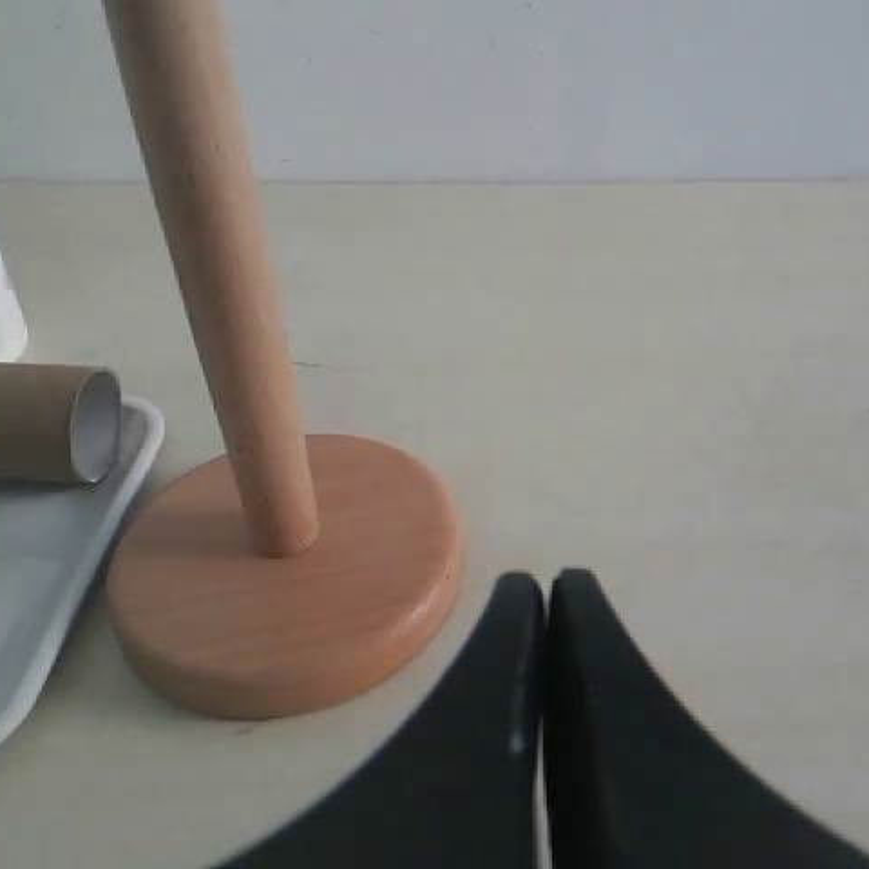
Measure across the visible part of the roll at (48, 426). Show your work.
Real size ≈ 4.8 cm
Opposite edges: (47, 482), (50, 364)
Size in pixels = √((50 - 47)² + (482 - 364)²) = 118 px
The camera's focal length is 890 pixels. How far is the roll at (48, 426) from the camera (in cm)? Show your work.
Depth = focal length × real size / size in pixels = 890 × 4.8 / 118 = 36.2 cm
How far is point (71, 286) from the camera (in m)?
0.536
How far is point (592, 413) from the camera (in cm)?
43.5
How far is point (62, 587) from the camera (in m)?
0.336
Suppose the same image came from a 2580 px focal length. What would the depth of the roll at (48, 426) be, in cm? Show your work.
Depth = focal length × real size / size in pixels = 2580 × 4.8 / 118 = 104.9 cm
